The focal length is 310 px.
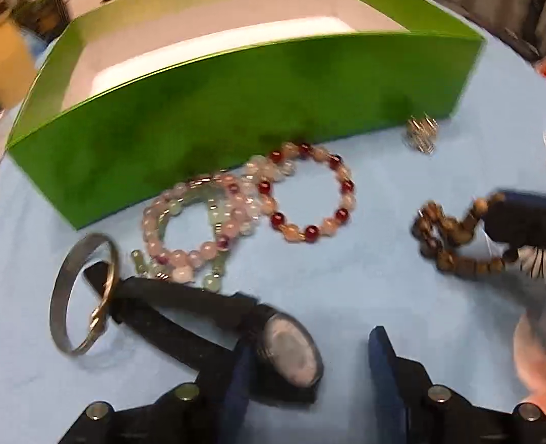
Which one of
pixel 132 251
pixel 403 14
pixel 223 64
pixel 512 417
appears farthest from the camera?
pixel 403 14

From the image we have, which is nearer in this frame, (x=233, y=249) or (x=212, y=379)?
(x=212, y=379)

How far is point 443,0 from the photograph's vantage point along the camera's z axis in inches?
69.00

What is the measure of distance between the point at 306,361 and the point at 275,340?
1.3 cm

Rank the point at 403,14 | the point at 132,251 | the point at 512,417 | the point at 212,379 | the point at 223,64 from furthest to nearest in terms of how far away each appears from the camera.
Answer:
the point at 403,14 > the point at 132,251 > the point at 223,64 > the point at 212,379 > the point at 512,417

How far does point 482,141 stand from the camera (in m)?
0.190

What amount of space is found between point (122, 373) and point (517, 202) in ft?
0.597

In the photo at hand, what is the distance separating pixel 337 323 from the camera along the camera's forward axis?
12.8 centimetres

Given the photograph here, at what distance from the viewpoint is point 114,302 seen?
123 mm

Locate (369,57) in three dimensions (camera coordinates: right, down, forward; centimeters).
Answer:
(4.6, -8.5, 13.8)

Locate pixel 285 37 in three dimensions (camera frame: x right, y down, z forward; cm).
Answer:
(0.7, -17.9, 26.7)

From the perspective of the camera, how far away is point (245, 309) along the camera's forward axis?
0.107 m

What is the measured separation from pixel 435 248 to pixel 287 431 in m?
0.110

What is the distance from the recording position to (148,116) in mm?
127

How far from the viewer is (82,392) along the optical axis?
112 millimetres

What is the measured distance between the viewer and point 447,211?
0.157 metres

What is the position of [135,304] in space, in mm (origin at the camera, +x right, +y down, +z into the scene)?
(-61, 34, 123)

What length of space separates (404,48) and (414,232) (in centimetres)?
10.0

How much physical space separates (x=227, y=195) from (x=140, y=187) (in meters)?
0.050

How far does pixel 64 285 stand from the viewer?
140 mm

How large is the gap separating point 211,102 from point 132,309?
0.097m

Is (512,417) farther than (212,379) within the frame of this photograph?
No
